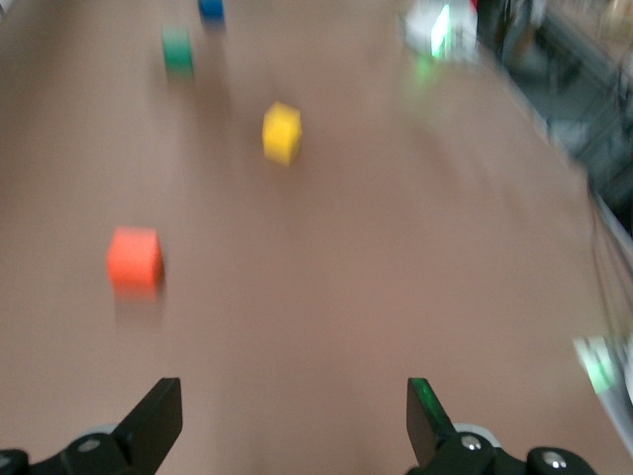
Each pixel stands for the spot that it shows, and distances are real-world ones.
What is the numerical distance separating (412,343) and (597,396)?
274 millimetres

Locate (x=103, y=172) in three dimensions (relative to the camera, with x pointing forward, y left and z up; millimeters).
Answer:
(582, 331, 105)

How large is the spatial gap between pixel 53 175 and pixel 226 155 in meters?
0.26

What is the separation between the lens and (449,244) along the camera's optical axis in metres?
0.65

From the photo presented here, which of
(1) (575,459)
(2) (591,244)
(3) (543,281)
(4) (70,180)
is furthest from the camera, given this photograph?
(2) (591,244)

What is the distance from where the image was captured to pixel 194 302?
1.596ft

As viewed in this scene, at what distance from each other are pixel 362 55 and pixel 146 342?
0.89 metres

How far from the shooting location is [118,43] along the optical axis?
2.633 ft

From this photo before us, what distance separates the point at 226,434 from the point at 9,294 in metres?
0.30

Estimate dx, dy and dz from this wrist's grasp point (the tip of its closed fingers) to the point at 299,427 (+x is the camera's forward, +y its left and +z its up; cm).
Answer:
(25.9, 1.3, -14.3)

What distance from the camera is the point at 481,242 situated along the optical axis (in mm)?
668

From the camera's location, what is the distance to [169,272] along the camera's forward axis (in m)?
0.50

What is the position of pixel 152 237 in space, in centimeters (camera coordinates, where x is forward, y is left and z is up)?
(47.6, 20.8, 0.4)

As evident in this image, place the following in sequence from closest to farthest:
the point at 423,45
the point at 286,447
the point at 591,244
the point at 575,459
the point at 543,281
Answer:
1. the point at 575,459
2. the point at 286,447
3. the point at 543,281
4. the point at 591,244
5. the point at 423,45

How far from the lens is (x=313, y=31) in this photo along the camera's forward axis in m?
1.03

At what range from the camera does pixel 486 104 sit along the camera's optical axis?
3.253ft

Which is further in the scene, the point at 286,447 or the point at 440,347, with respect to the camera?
the point at 440,347

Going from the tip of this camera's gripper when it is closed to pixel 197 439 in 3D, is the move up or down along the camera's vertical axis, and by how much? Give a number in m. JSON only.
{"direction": "down", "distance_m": 0.143}

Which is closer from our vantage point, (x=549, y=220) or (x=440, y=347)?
(x=440, y=347)

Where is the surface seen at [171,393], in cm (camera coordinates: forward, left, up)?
(14.0, 5.4, -5.6)

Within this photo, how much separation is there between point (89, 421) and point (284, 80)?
0.73m

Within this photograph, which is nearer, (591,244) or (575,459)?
(575,459)

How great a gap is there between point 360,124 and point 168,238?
47.3cm

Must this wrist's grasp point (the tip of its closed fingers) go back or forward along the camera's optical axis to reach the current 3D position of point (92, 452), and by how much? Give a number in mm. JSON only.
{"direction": "back", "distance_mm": 64}

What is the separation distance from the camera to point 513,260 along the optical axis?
2.163 feet

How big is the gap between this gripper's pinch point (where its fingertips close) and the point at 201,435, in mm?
295

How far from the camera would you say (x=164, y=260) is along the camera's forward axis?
513 millimetres
